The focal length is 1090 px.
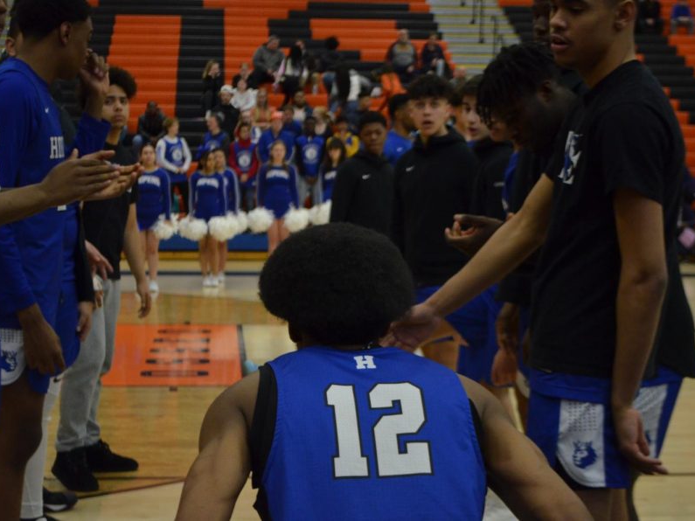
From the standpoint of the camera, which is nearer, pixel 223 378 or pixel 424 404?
pixel 424 404

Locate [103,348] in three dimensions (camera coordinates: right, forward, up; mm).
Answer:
(-1062, 4763, -383)

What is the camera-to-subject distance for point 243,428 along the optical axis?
1.75m

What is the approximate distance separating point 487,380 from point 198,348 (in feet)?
12.7

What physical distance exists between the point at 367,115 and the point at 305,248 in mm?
5294

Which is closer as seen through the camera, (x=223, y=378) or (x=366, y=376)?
(x=366, y=376)

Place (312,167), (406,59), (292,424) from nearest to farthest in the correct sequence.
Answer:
(292,424) → (312,167) → (406,59)

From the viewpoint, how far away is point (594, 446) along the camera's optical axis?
2.38 meters

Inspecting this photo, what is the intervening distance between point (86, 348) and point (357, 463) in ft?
10.5

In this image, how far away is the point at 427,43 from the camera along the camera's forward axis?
21.0m

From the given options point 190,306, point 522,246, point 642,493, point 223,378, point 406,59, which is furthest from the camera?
point 406,59

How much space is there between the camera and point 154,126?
1569 centimetres

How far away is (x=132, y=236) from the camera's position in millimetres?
5165

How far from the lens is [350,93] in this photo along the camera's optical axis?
19.2 metres

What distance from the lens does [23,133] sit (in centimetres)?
311

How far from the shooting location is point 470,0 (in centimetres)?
2470

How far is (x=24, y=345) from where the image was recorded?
318 cm

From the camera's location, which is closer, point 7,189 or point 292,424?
point 292,424

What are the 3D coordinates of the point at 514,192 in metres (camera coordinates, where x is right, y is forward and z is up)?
(0.59, 3.85, 0.24)

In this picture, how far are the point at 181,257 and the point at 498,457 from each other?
14.2 meters

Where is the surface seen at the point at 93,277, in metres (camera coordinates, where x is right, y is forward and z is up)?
(-0.94, 4.02, -0.06)

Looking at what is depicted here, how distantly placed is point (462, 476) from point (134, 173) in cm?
194

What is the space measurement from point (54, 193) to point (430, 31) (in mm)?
21412
